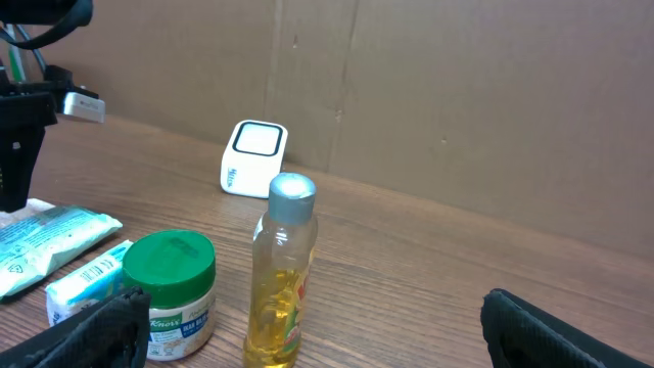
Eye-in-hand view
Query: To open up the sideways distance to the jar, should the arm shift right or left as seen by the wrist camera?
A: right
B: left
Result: A
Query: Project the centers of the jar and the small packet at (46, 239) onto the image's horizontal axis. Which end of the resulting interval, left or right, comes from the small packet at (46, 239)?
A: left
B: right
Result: A
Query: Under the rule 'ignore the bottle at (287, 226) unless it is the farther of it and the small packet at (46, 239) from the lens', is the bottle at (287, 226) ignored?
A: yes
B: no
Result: A
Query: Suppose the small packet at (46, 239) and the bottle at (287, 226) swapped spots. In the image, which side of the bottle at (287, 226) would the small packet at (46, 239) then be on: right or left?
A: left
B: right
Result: B
